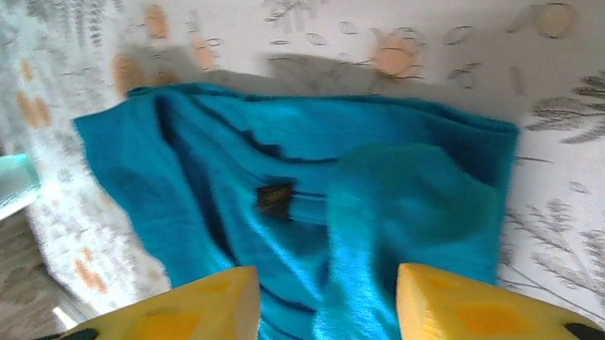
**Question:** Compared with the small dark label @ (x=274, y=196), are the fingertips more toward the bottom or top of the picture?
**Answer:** bottom

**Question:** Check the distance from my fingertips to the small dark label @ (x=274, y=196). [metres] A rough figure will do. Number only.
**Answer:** 0.07

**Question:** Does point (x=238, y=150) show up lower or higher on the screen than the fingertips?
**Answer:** higher

